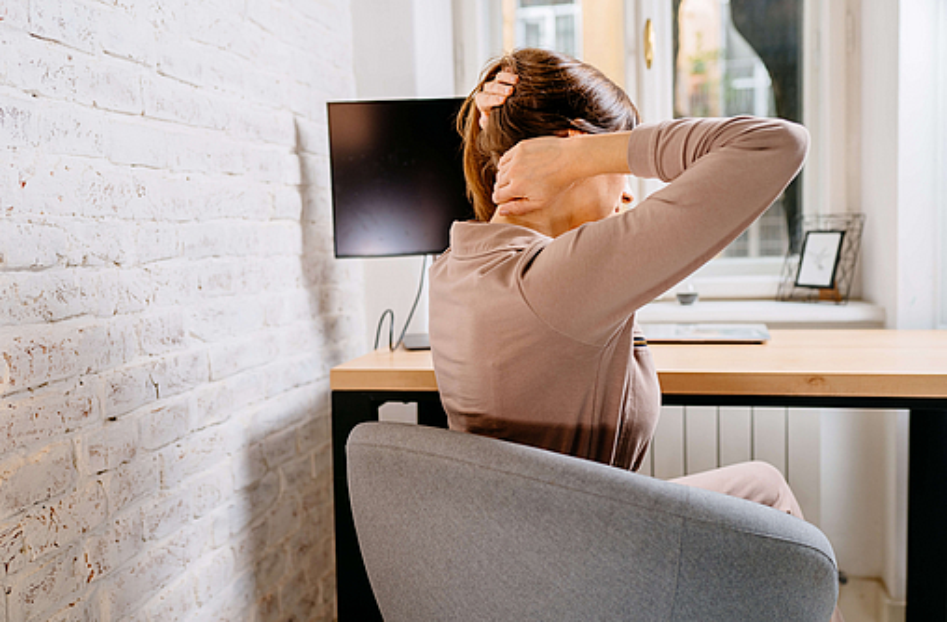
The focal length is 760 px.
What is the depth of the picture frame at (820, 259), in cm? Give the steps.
Opposite edges: (826, 230), (813, 288)
True span ≈ 17.2 cm
Span in pixels = √((826 - 813)² + (288 - 230)²) = 59 px
Distance from the camera = focal length × true span / span in pixels = 760 × 17.2 / 59 = 221.6 cm
